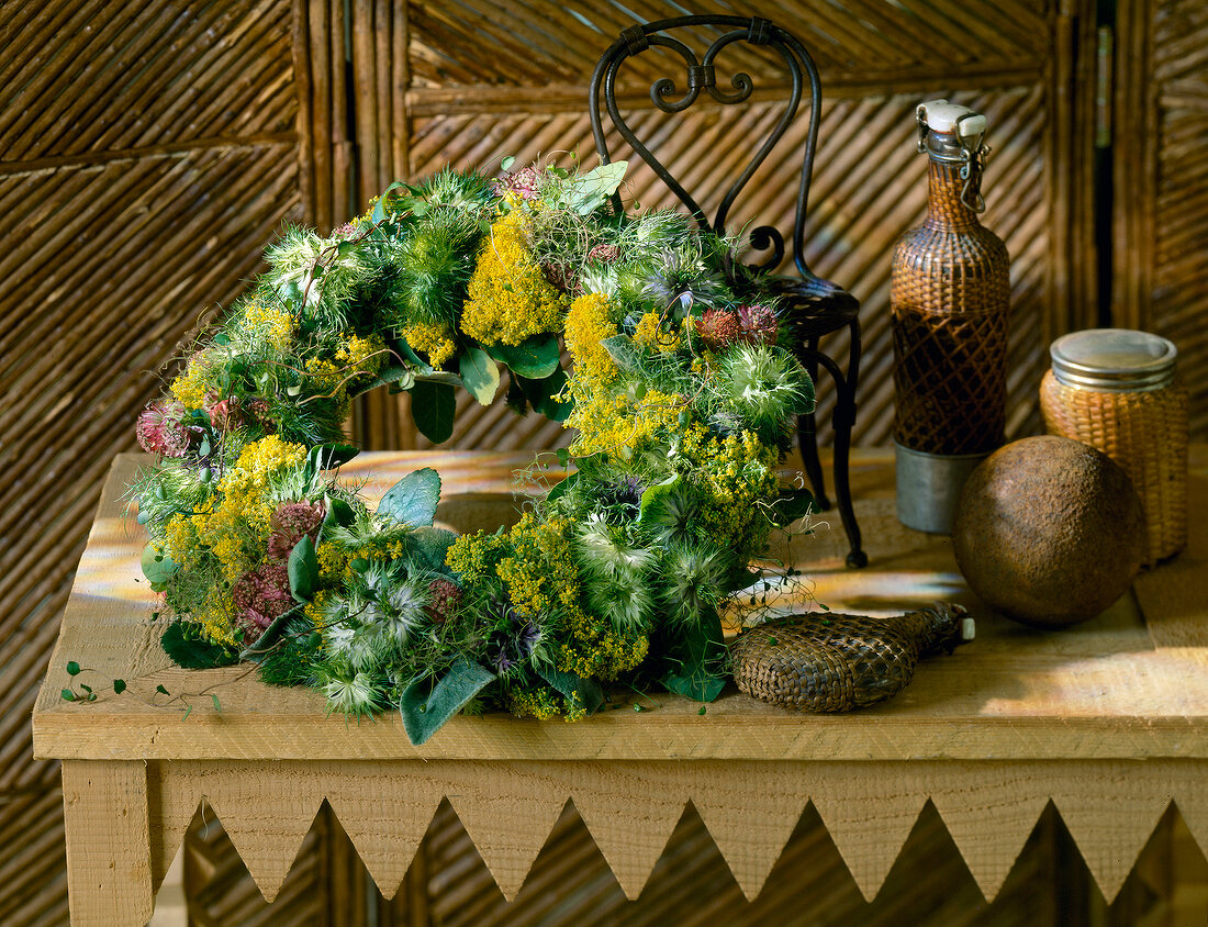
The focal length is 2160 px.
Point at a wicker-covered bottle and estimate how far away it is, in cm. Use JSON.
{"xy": [947, 325], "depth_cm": 165.1}
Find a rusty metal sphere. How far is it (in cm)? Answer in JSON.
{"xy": [1049, 532], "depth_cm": 151.8}
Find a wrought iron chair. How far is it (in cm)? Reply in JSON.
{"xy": [796, 291], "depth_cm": 164.9}
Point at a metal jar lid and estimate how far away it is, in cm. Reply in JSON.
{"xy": [1113, 360], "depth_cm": 160.7}
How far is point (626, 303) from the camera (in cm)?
153.7
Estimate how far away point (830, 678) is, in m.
1.44
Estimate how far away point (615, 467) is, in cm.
147.1
